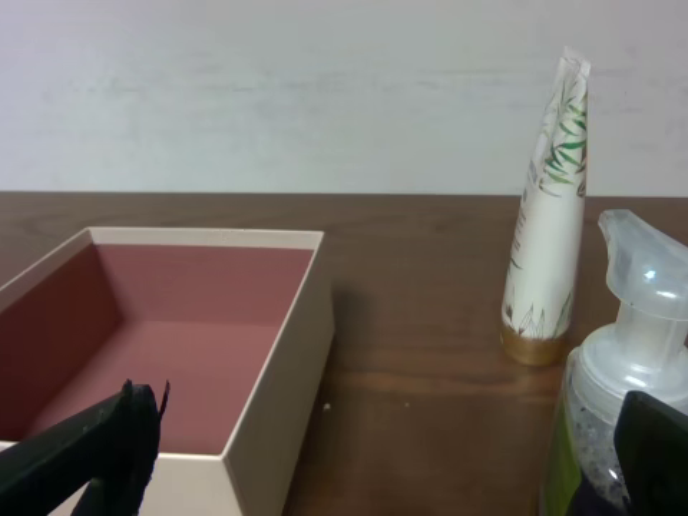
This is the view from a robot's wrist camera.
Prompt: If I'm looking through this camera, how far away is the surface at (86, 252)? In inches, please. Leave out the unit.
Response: 14.5

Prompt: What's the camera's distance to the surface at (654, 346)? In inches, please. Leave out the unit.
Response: 5.7

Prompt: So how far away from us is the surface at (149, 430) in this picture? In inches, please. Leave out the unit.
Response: 3.8

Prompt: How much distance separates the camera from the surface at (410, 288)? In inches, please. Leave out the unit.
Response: 16.8

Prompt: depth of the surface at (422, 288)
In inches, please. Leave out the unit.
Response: 16.8

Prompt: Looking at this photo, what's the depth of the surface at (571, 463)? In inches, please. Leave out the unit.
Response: 6.8

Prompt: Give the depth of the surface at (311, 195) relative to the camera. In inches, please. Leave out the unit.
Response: 24.8

